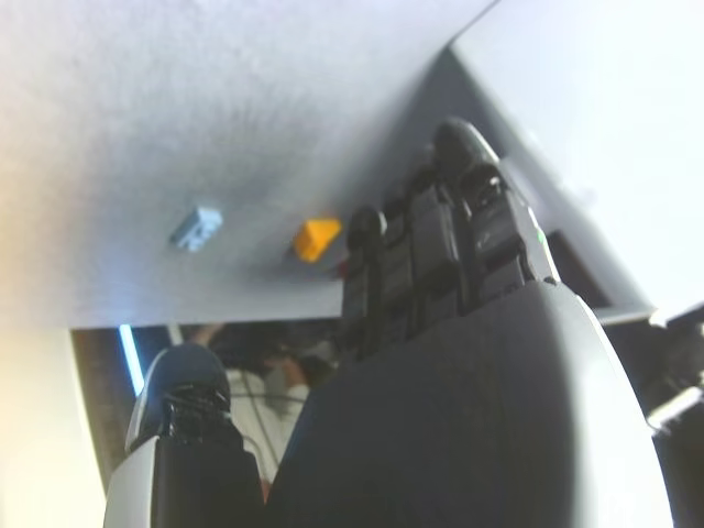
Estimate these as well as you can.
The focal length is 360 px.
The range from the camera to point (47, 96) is 13.6 cm.
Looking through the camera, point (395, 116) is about 22.8 cm away.
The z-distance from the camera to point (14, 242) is 19.0 cm.
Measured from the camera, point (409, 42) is 18.3 cm away.
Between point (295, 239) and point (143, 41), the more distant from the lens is point (295, 239).
